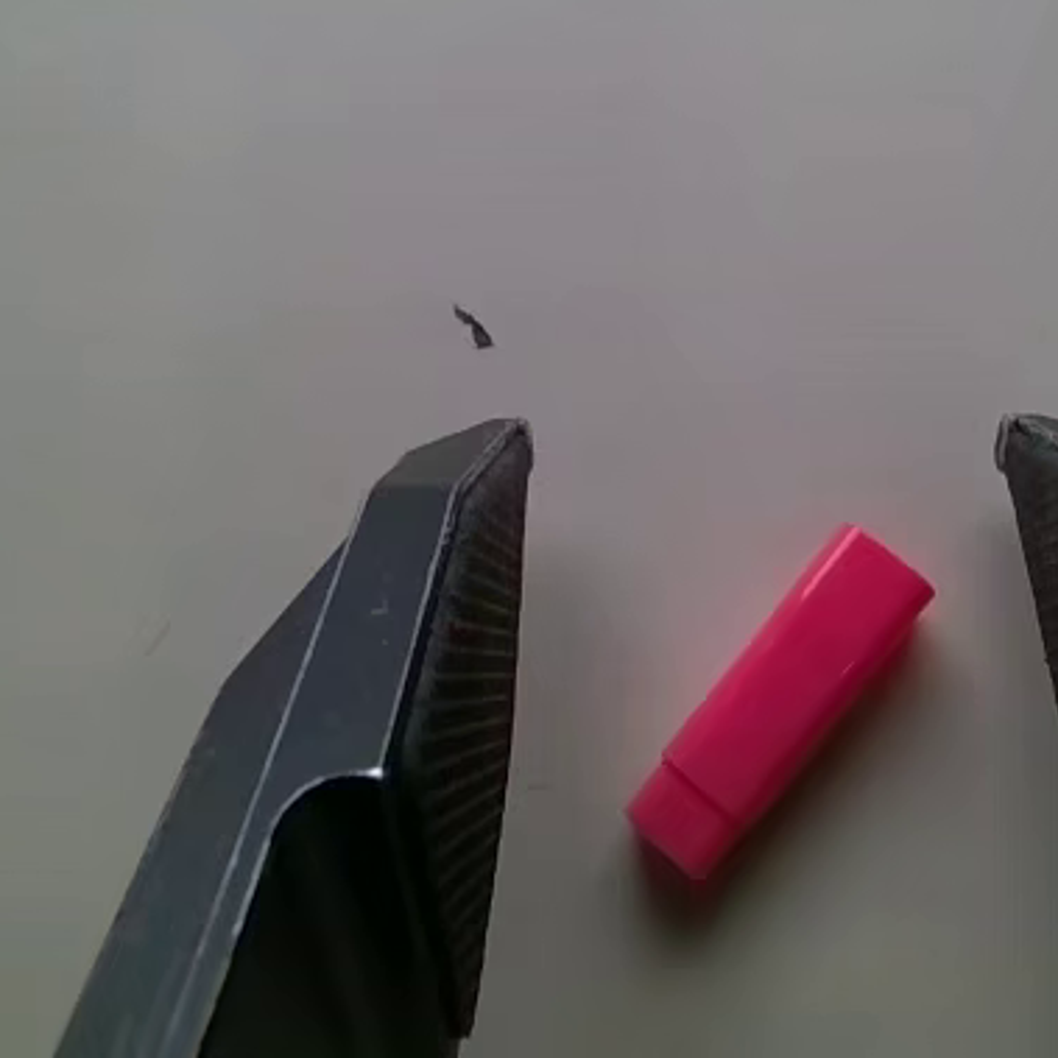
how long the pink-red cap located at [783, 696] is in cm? about 3.5 cm
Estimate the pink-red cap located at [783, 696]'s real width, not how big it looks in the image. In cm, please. about 1.1 cm
